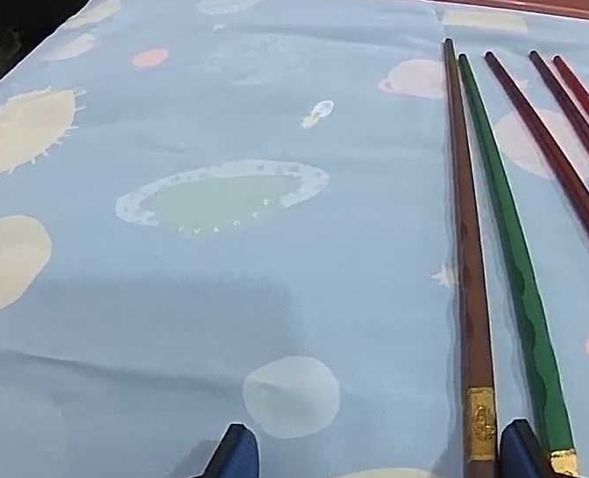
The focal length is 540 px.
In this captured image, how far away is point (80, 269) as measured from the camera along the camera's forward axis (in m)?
0.168

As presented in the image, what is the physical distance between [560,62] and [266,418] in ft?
0.747

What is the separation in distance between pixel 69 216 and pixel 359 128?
0.116 meters

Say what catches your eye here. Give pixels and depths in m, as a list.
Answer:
- brown lacquered chopstick (472, 336): 0.139 m
- green chopstick (519, 284): 0.150 m

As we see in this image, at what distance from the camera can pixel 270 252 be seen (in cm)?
16.7

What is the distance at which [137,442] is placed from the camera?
12.6 centimetres

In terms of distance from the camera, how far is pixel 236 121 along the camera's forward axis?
22.0 centimetres

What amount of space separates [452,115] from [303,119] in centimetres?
6.1

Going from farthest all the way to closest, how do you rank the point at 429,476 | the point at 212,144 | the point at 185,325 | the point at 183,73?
the point at 183,73 > the point at 212,144 > the point at 185,325 > the point at 429,476

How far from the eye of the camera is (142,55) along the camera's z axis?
10.81 inches

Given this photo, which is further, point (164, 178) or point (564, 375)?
point (164, 178)

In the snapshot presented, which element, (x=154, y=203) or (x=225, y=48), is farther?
(x=225, y=48)

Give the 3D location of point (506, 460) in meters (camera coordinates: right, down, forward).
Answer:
(0.046, 0.049, 0.106)

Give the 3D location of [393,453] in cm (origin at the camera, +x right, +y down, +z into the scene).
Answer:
(2.3, 5.1, 11.9)

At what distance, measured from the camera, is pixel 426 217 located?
0.173 m

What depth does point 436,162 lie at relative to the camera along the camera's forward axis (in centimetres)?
19.4

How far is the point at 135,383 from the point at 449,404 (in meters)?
0.083

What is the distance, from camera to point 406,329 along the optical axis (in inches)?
5.65
